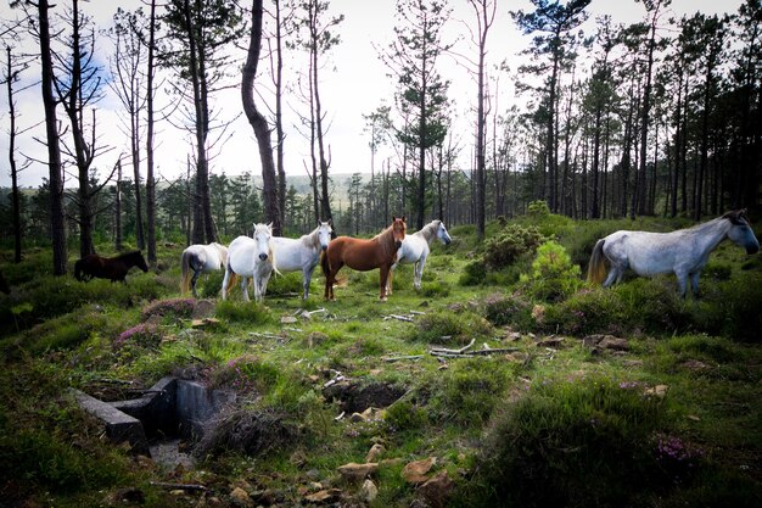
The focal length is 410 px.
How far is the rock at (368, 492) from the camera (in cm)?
310.5
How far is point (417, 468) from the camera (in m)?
3.246
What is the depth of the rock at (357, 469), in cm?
335.7
